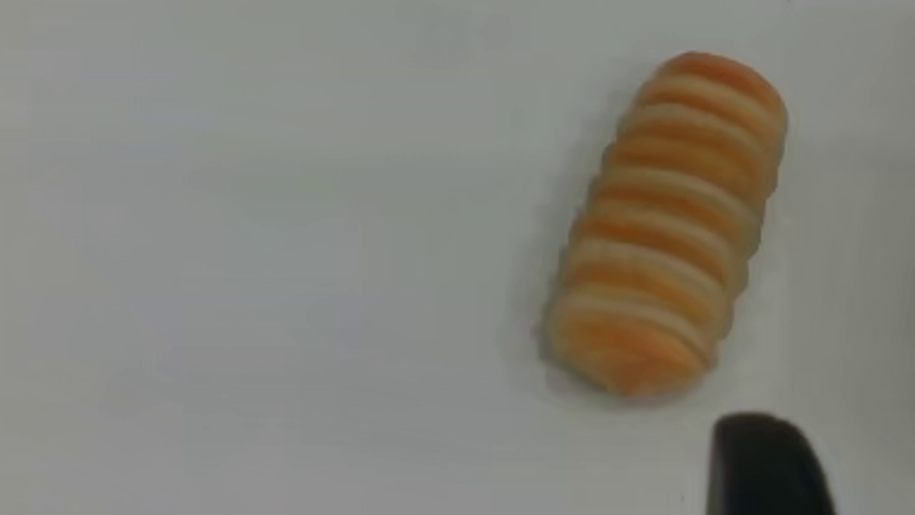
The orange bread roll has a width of 60 mm.
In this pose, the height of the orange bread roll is 42 mm.
